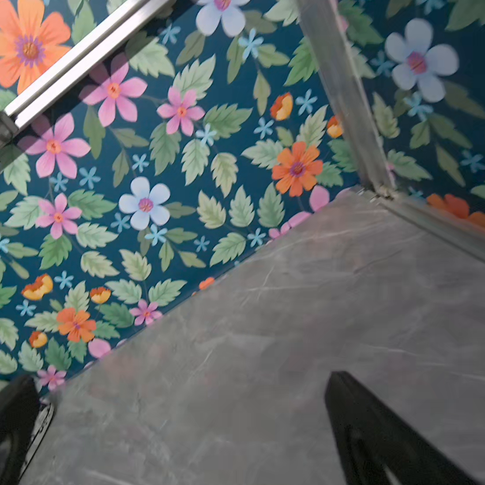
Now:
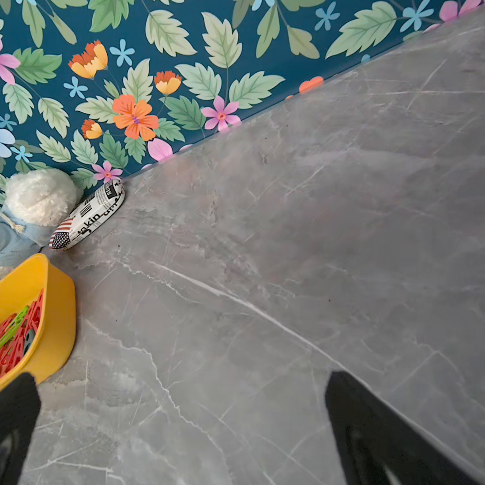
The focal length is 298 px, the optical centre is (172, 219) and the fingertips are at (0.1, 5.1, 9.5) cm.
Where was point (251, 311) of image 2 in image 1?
out of view
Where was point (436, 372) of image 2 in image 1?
out of view
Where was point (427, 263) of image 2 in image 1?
[275, 423]
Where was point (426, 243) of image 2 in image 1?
[273, 406]
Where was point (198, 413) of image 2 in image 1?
out of view
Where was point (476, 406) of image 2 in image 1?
out of view
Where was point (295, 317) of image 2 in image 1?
out of view
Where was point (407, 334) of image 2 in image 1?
out of view
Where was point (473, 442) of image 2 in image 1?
out of view
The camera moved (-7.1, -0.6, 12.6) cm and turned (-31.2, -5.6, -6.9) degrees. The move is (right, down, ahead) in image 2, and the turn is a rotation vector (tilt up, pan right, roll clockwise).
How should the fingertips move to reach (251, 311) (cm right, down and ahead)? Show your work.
Same point in image 1: out of view, so can't triangulate
Depth by eye ≈ 28.9 cm
Right of the camera ≈ 7.7 cm
Down from the camera ≈ 8.3 cm
From the fingertips = (right, down, depth) − fingertips = (7.7, 8.3, 28.9) − (0.1, 5.1, 9.5) = (7.6, 3.2, 19.4) cm
Between the fingers? no
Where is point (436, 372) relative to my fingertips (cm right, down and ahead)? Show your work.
Same point in image 1: out of view, so can't triangulate
Depth by eye ≈ 19.9 cm
Right of the camera ≈ 17.7 cm
Down from the camera ≈ 9.6 cm
From the fingertips = (right, down, depth) − fingertips = (17.7, 9.6, 19.9) − (0.1, 5.1, 9.5) = (17.6, 4.5, 10.4) cm
Between the fingers? no
